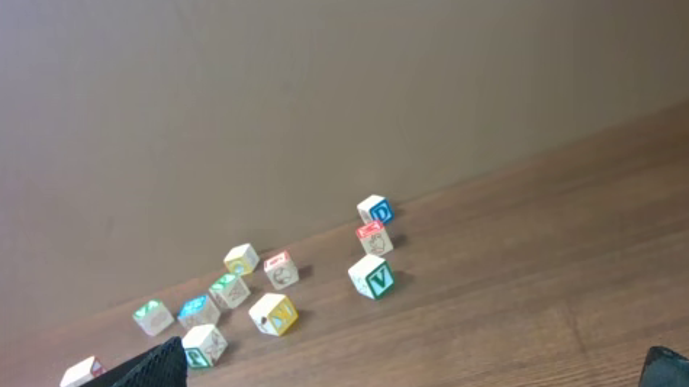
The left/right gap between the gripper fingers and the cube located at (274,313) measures 0.138 metres left.
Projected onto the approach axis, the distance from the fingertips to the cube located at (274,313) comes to 0.299 metres.
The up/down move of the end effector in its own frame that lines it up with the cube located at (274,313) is 0.226 metres down.
